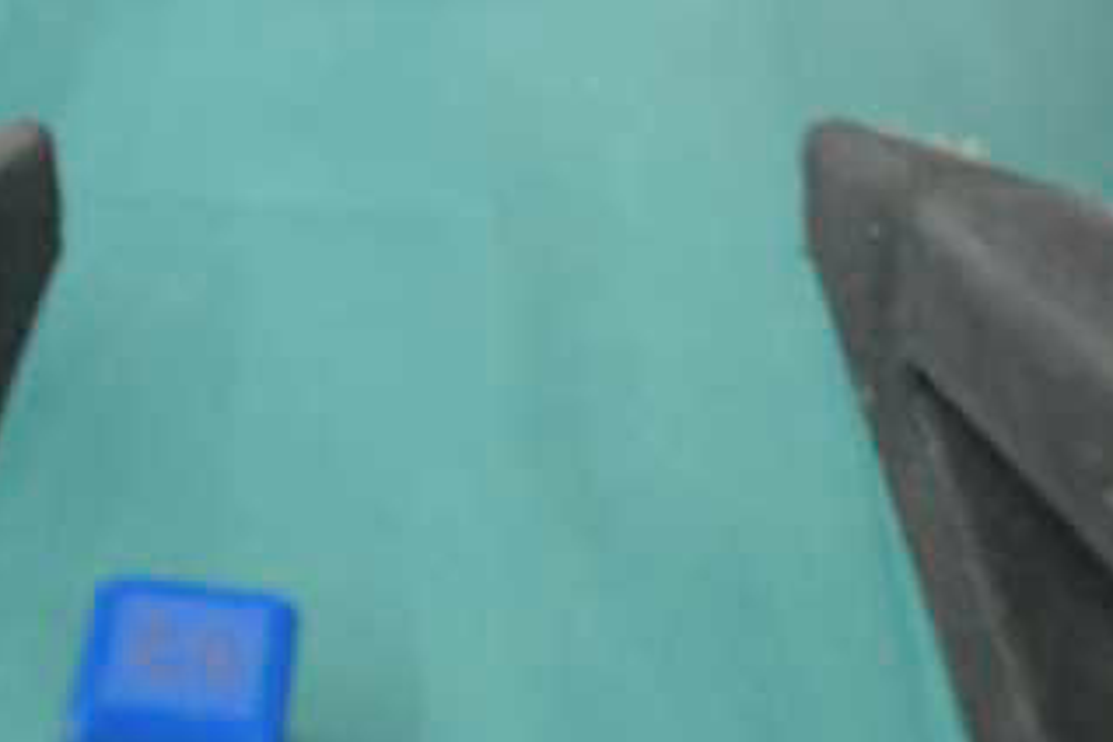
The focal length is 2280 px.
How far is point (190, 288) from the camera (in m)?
0.556
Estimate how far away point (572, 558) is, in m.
0.506
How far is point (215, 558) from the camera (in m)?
0.487
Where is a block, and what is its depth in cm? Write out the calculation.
Location: (180, 712)
Edge pixels: (74, 705), (284, 725)
Span in the image = sqrt((284 - 74)^2 + (725 - 705)^2) = 211 px
Actual span: about 3.8 cm
Depth = focal length * actual span / span in the image = 2280 * 3.8 / 211 = 41.1 cm
